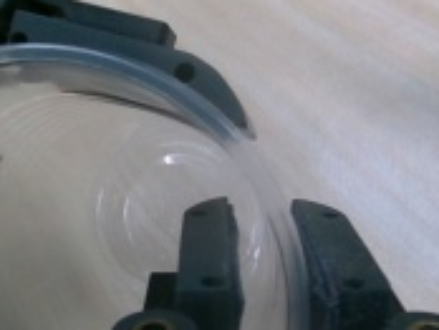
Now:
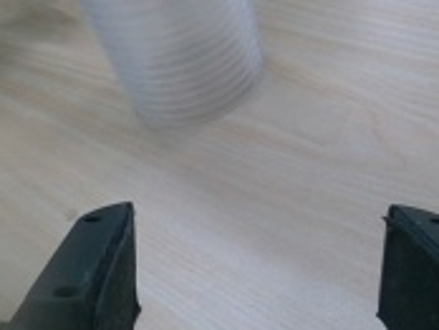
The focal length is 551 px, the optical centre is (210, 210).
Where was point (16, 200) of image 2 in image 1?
[365, 212]
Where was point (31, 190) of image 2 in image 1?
[388, 200]
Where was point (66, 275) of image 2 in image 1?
on the gripper
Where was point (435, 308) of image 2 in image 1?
on the gripper
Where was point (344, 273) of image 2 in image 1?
out of view
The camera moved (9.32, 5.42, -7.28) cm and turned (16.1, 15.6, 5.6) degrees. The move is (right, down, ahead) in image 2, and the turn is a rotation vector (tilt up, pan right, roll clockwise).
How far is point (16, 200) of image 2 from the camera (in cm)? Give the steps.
Same point in image 1: (365, 212)
Lens distortion: small
With the camera's turn undone = (365, 212) rotated by (-16.1, -15.6, -5.6) degrees = (220, 361)
Shift in x = 220 − 16 = 204 px
Pixels from centre = 220 − 210 = 10 px
Depth = (focal length × move right − pixels from centre × move ahead) ÷ shift = (551 × 9.32 − 10 × (-7.28)) ÷ 204 = (5135.32 − (-72.8)) ÷ 204 = 5208.12 ÷ 204 = 25.5 cm
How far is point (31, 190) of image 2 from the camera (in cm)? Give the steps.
Same point in image 1: (388, 200)
Lens distortion: small
With the camera's turn undone = (388, 200) rotated by (-16.1, -15.6, -5.6) degrees = (240, 346)
Shift in x = 240 − 31 = 209 px
Pixels from centre = 240 − 210 = 30 px
Depth = (focal length × move right − pixels from centre × move ahead) ÷ shift = (551 × 9.32 − 30 × (-7.28)) ÷ 209 = (5135.32 − (-218.4)) ÷ 209 = 5353.72 ÷ 209 = 25.6 cm
